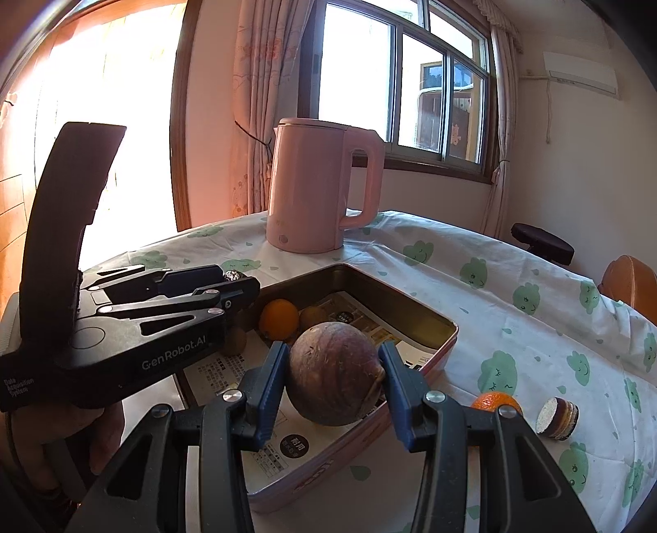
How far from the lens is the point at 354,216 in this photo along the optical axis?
0.395 meters

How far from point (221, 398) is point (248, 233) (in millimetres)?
403

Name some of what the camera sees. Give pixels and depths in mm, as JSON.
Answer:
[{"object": "larger round brown fruit", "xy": [333, 373], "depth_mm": 93}, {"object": "yellowish fruit", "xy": [313, 316], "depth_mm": 233}, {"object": "small brown fruit", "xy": [235, 341], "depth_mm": 200}]

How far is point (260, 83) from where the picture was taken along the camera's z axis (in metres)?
0.693

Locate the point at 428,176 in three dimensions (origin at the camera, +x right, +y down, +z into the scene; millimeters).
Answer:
(631, -687, 1441)

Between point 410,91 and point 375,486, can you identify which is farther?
point 410,91

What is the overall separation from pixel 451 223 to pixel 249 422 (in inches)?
79.13

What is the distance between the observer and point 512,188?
1808mm

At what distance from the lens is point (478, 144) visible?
5.508ft

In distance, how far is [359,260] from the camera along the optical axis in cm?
38.4

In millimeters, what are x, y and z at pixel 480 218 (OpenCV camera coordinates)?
(1355, -580, 1947)

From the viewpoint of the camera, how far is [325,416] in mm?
93

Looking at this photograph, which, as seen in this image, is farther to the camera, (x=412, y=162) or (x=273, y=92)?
(x=412, y=162)

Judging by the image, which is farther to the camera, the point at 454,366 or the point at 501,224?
the point at 501,224

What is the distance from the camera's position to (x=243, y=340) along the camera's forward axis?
8.12 inches

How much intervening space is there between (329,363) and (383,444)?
10.0 cm

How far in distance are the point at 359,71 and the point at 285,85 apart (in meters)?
0.574

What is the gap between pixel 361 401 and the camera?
0.092 metres
